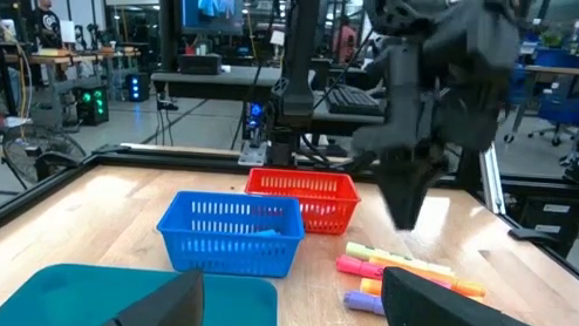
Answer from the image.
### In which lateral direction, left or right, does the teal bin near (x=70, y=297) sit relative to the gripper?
left

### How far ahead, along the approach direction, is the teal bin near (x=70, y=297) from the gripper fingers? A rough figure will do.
17cm

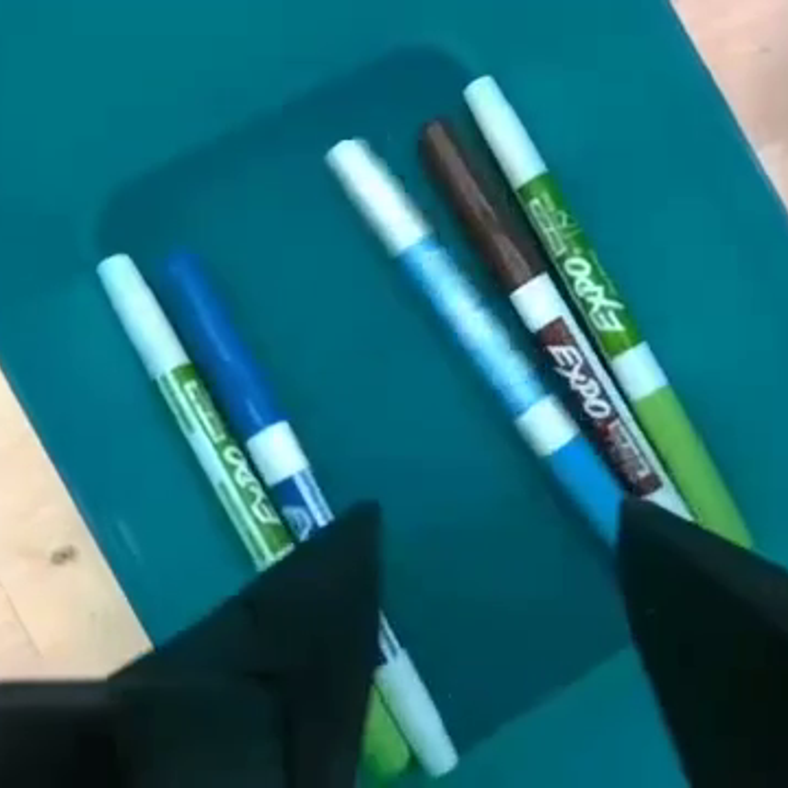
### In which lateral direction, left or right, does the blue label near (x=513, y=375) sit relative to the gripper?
right

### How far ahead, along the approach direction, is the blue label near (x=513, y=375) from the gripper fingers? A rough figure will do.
8cm

